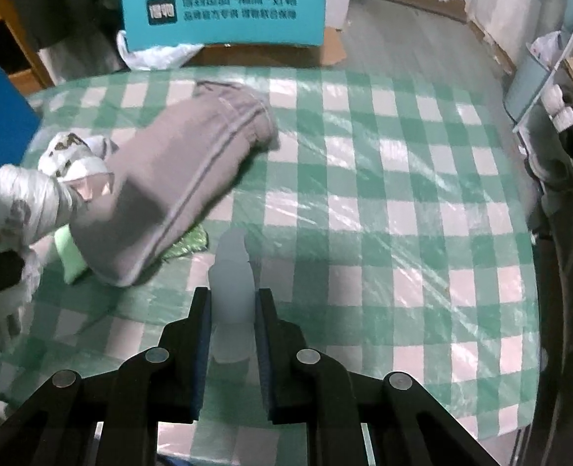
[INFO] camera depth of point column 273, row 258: 26.5 cm
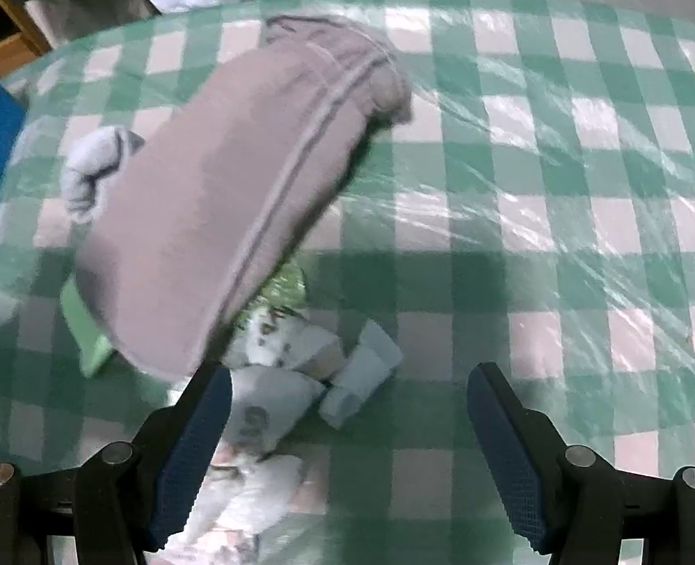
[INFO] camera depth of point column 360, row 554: 17.3 cm
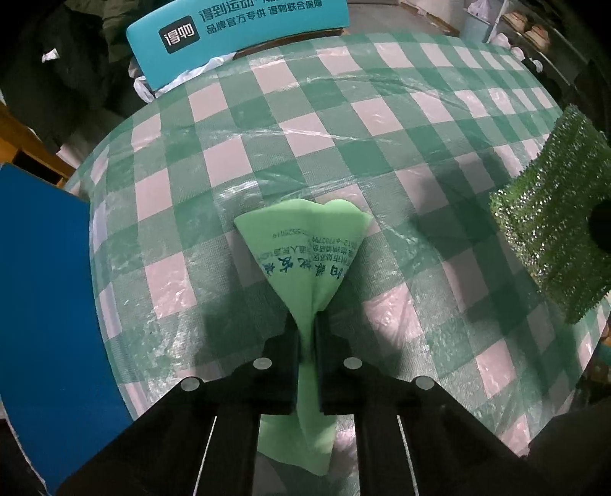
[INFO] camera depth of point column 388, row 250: 13.5 cm
